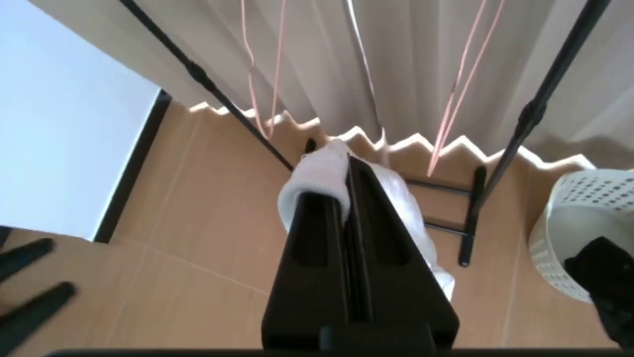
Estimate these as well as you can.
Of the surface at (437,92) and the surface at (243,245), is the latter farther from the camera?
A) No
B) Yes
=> B
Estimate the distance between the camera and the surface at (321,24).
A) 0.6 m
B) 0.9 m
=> B
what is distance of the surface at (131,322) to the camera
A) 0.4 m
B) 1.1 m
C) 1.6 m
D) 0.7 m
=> C
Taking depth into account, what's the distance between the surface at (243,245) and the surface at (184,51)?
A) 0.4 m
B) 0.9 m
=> B
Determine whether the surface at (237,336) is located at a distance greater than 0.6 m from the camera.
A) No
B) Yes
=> B
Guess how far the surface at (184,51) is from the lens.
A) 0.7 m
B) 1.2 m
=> B
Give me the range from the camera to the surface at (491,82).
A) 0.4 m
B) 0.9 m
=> B
